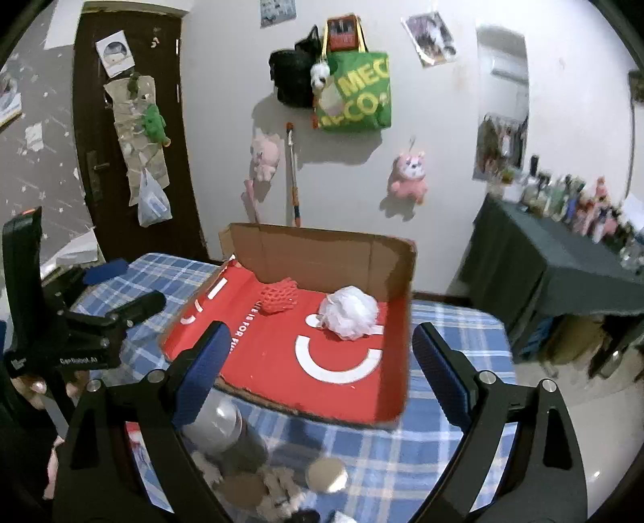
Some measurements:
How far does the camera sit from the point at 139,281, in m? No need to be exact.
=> Estimated at 0.54 meters.
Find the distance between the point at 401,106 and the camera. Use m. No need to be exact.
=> The camera is 0.98 meters from the point at 401,106.
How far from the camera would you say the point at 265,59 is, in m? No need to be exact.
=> I'd estimate 1.00 meters.
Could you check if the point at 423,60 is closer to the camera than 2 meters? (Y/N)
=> Y.
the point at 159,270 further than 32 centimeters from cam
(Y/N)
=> Y.
